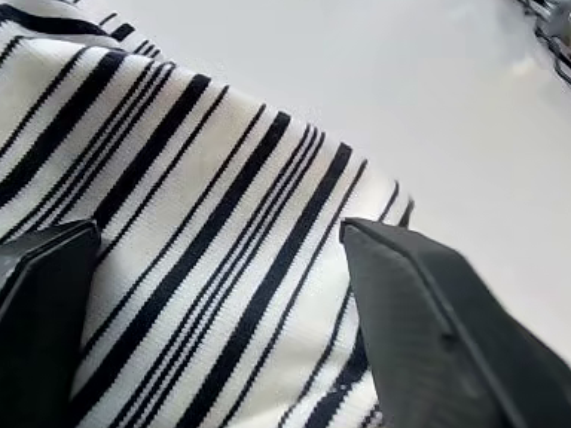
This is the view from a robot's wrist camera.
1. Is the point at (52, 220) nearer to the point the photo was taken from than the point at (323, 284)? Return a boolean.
true
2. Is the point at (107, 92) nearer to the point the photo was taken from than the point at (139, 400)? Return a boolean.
false
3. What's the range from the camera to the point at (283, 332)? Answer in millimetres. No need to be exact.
That's 101 millimetres.
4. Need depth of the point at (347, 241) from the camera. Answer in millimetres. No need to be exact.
Somewhere near 102 millimetres.
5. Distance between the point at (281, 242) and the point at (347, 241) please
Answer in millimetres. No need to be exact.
~20 millimetres
